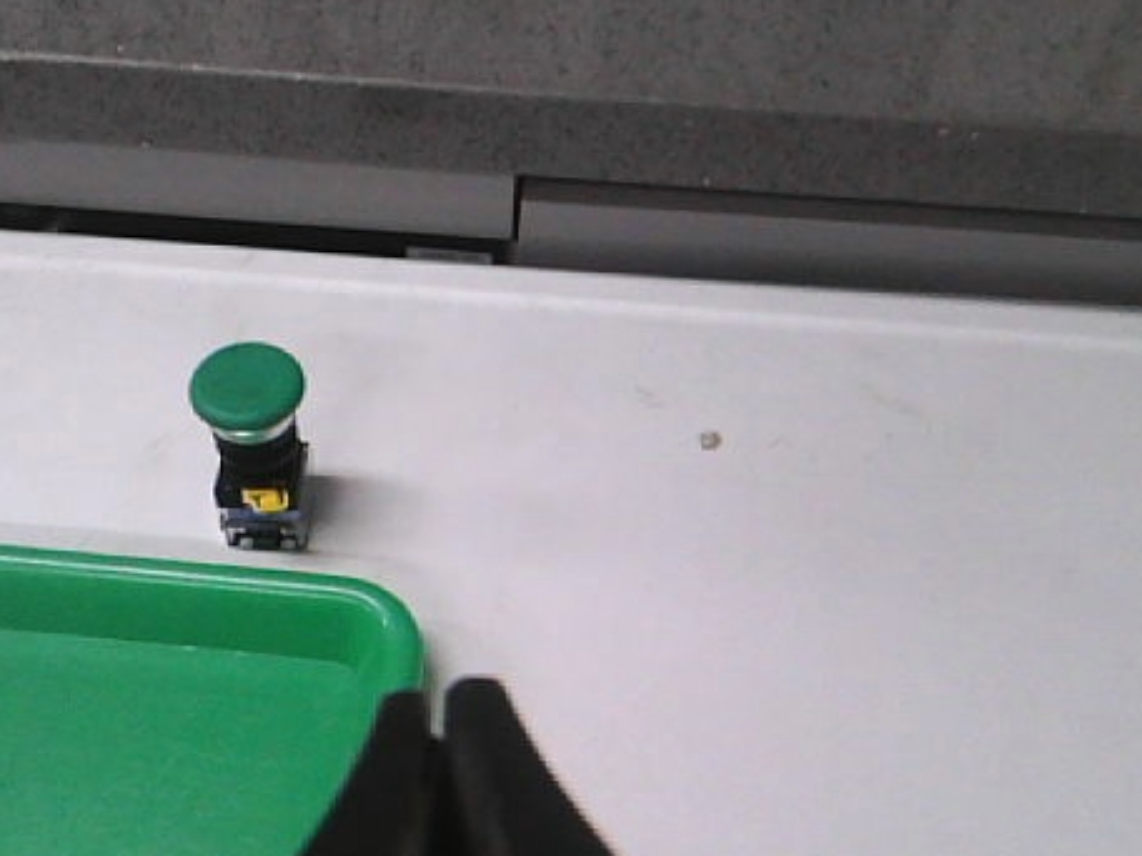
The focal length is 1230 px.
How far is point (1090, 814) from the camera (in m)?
0.392
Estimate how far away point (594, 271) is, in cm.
55.8
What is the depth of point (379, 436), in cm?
49.0
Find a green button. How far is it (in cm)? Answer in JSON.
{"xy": [246, 386], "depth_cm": 40.3}
